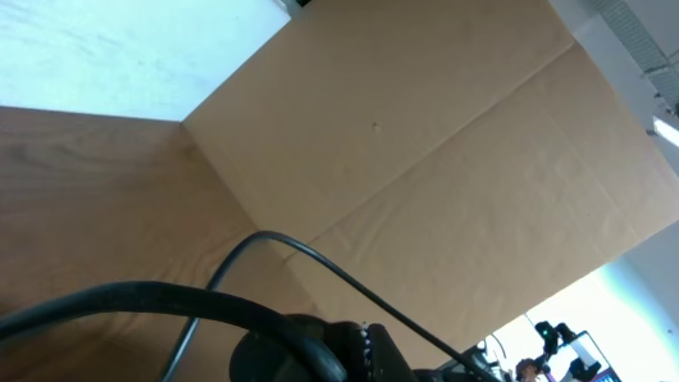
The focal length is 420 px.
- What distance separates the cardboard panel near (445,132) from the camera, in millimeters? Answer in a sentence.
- The distance from the camera to the cardboard panel near (445,132) is 878mm.
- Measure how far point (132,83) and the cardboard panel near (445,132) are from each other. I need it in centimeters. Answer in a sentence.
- The actual distance between point (132,83) and the cardboard panel near (445,132) is close to 60.5cm.
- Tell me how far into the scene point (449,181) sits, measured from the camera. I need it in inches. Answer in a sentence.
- The camera is separated from point (449,181) by 35.1in.
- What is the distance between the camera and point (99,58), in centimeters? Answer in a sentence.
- The camera sees point (99,58) at a depth of 61.8cm.
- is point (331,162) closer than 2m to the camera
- Yes.
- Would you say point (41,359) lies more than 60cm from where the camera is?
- No.
